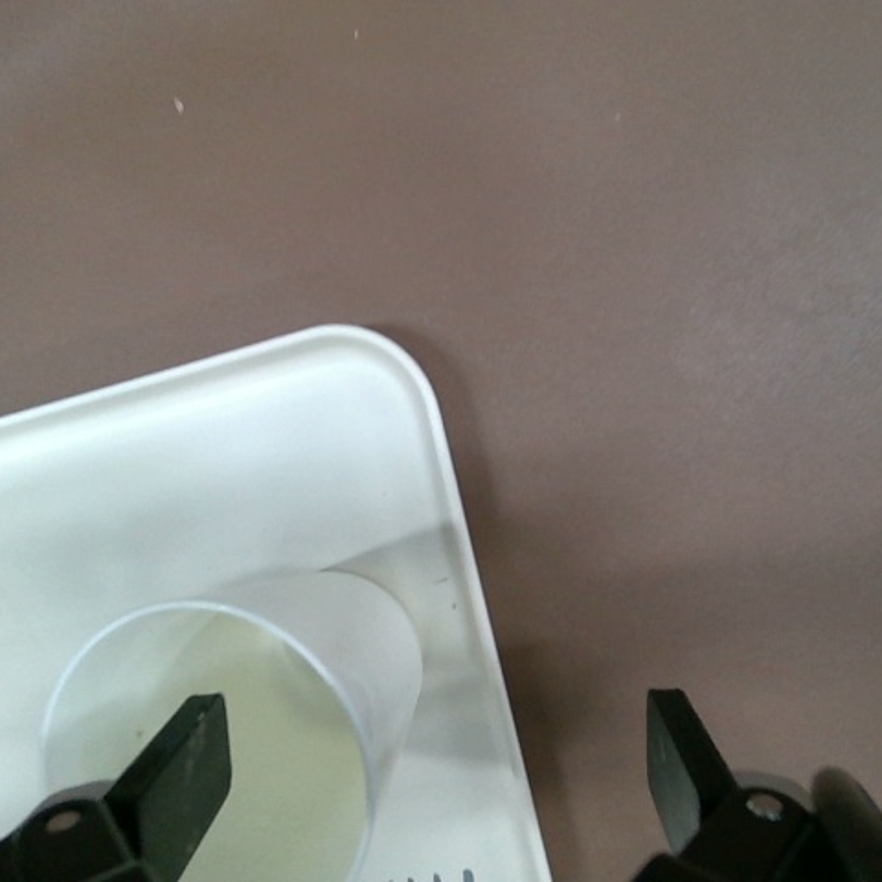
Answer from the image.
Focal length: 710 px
<question>Work out how much the end effector should move sideways and vertically to point at the cup. Measure in millimetres. Roughly is fine.</question>
<answer>Left by 26 millimetres, up by 13 millimetres.</answer>
